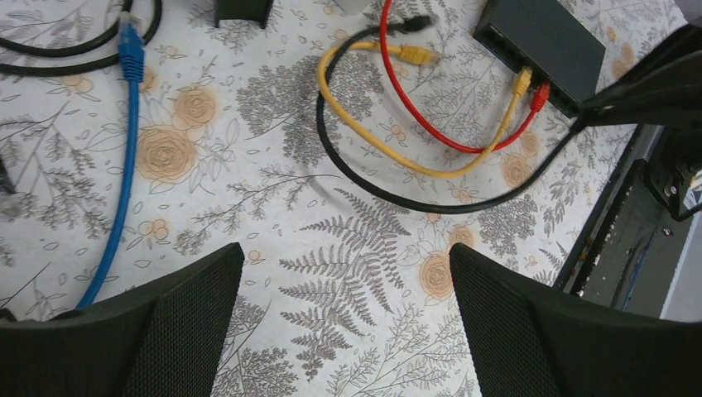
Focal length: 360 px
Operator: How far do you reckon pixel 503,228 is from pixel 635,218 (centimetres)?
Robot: 22 cm.
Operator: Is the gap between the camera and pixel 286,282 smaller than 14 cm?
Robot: No.
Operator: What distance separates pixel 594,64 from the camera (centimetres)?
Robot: 41 cm.
